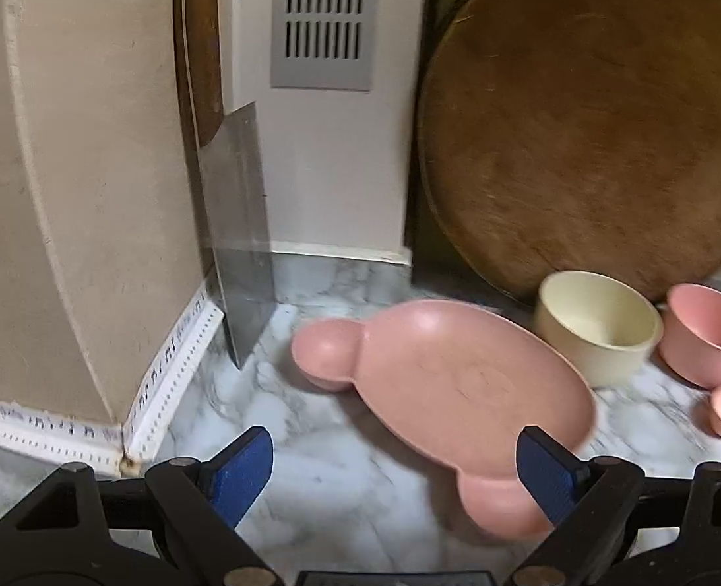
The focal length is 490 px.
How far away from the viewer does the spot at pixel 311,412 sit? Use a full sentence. From the lens, the spot at pixel 311,412 is about 357 millimetres away.
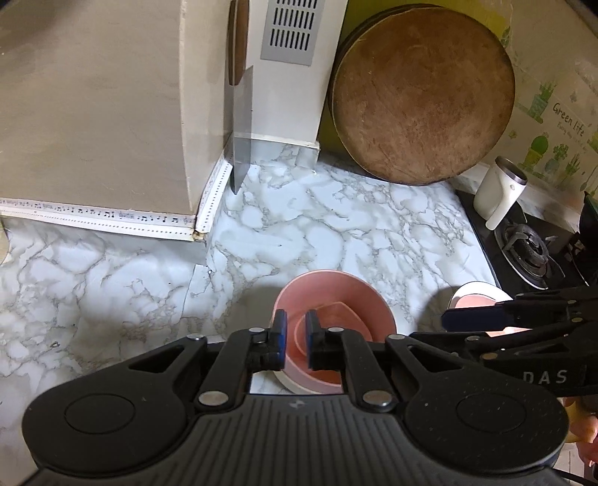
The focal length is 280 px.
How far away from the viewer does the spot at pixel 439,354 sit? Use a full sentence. From the lens, the spot at pixel 439,354 is about 77 millimetres away.
